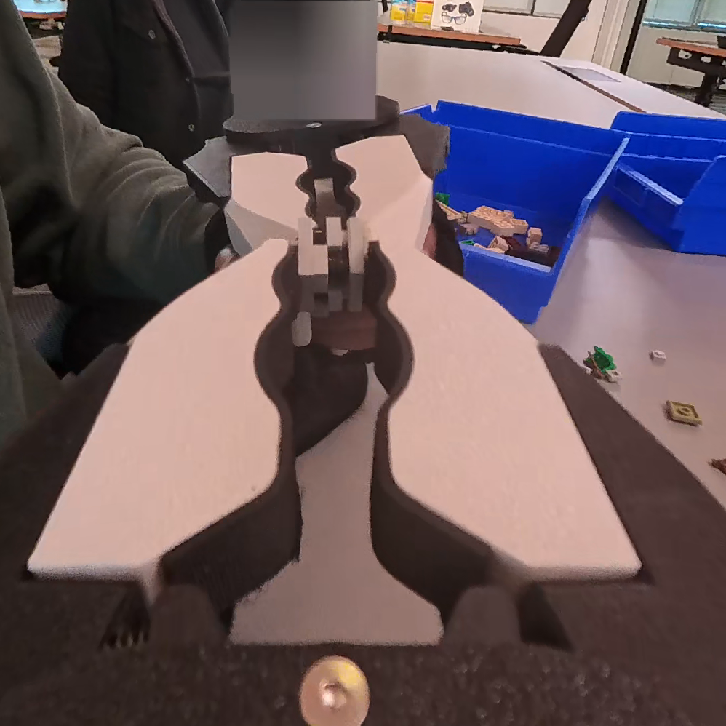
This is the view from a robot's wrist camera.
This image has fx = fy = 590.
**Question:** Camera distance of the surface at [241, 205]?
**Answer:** Approximately 166 millimetres.

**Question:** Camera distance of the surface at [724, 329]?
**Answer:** Approximately 472 millimetres.

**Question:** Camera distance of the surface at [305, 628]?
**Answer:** Approximately 234 millimetres.

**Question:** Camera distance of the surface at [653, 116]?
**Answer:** Approximately 707 millimetres.

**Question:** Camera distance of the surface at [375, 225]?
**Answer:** Approximately 151 millimetres.

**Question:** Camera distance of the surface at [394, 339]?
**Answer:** Approximately 99 millimetres.

